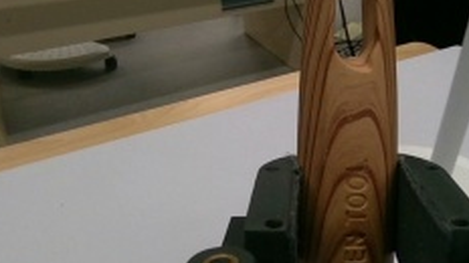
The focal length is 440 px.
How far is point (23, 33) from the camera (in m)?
1.278
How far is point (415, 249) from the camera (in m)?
0.088
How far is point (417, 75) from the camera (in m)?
0.614
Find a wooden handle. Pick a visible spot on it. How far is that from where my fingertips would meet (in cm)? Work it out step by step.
Where the fingertips would meet: at (338, 197), depth ≈ 11.4 cm
Wooden handle: at (348, 191), depth ≈ 9.7 cm
Ahead = object depth − fingertip depth = 9.7 − 11.4 = -1.7 cm
Right of the fingertips ≈ 0.1 cm
Down from the fingertips ≈ -0.2 cm
Distance = √(ahead² + right² + down²) = √((-1.7)² + 0.1² + (-0.2)²) = 1.7 cm
